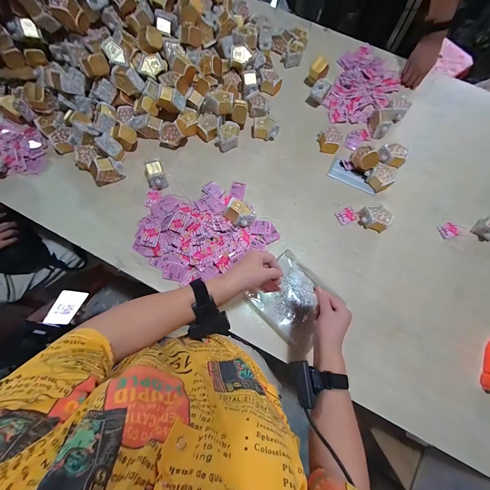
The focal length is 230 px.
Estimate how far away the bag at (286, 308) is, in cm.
63.4
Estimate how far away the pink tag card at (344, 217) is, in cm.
71.0
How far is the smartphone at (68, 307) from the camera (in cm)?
78.8
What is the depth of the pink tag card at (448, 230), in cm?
70.2
